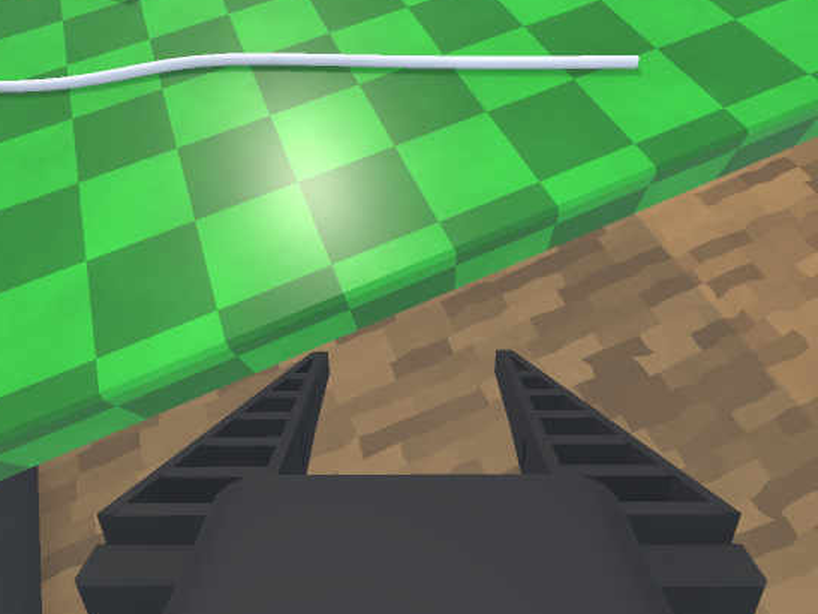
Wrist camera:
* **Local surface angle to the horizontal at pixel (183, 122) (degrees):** 0 degrees
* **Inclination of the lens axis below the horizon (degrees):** 65 degrees
